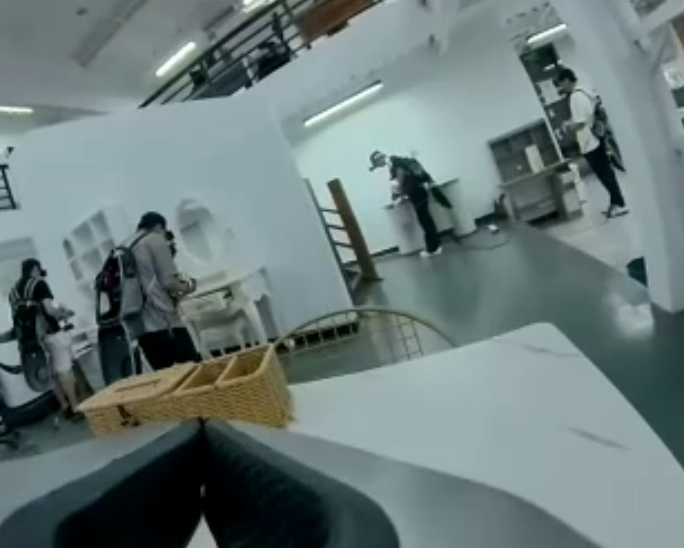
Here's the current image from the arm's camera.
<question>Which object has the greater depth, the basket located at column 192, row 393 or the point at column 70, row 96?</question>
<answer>point at column 70, row 96</answer>
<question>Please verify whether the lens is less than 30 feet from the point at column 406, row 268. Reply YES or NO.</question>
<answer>YES</answer>
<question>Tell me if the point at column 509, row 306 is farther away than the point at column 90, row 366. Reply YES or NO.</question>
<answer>NO</answer>
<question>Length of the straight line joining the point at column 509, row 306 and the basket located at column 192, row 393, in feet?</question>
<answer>7.5</answer>
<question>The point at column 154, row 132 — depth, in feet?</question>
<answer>8.7</answer>
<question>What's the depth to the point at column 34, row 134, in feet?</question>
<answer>9.3</answer>
